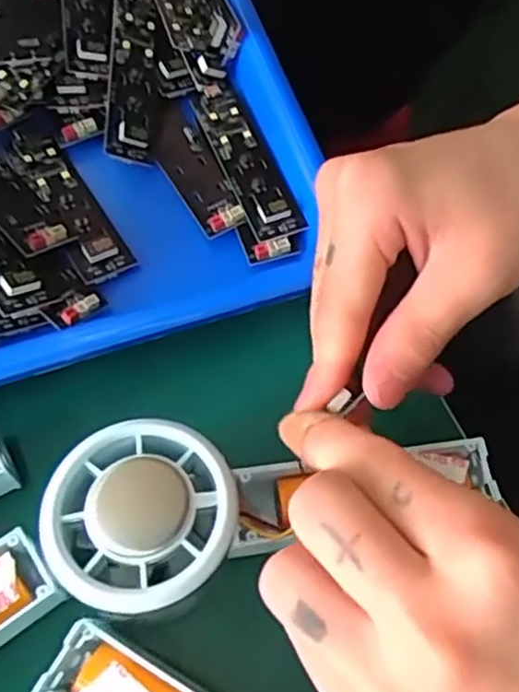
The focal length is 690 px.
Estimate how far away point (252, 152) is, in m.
0.315
